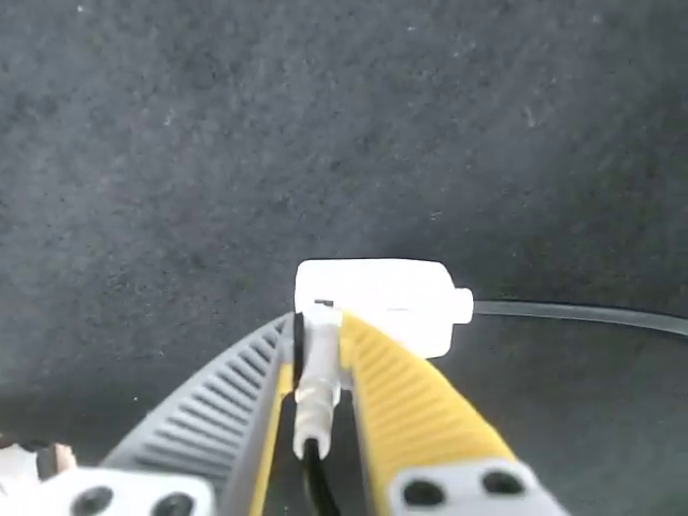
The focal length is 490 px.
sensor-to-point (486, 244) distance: 6.5 inches
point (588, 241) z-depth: 6.5 inches
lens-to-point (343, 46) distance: 5.4 inches
